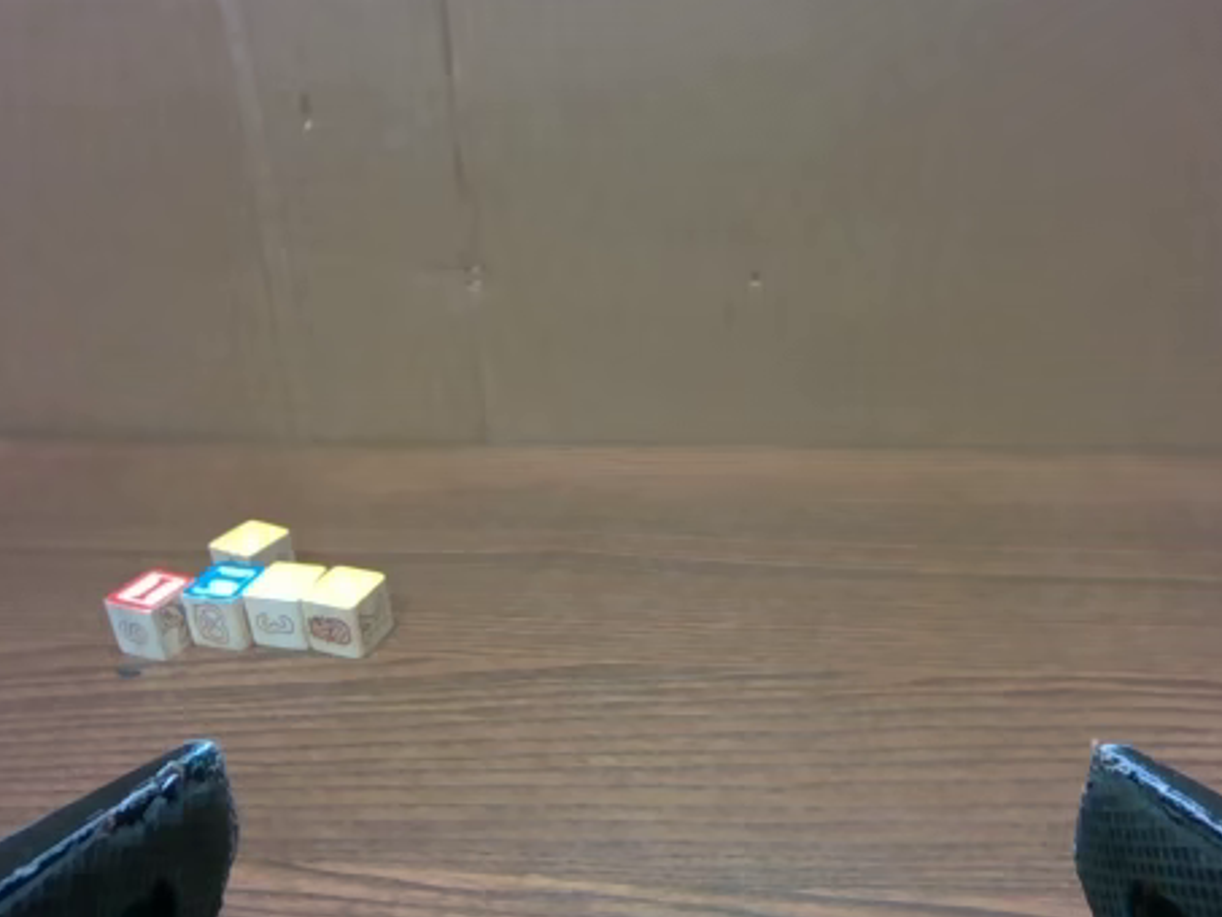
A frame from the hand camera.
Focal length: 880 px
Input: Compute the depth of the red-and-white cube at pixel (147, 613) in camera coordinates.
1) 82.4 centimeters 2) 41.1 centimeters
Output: 2)
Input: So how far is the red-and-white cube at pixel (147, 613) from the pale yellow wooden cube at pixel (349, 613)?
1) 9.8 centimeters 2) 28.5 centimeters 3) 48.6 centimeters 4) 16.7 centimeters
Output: 1)
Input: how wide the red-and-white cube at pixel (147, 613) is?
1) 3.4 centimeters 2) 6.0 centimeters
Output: 1)
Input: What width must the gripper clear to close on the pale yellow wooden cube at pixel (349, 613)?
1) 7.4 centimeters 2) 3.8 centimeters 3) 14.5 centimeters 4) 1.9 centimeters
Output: 2)
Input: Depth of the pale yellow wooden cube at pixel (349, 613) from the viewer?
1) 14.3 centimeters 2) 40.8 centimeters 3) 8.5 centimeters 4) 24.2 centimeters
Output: 2)
